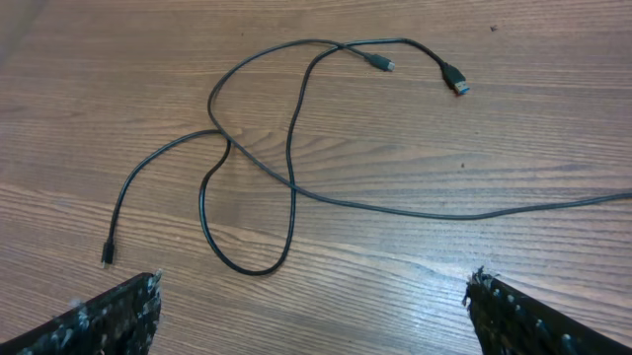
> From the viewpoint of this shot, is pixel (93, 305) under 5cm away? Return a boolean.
false
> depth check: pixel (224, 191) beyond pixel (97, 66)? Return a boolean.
false
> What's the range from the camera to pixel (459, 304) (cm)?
28.3cm
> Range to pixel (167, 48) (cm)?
48.2cm
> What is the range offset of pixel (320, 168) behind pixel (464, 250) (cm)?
5.9cm
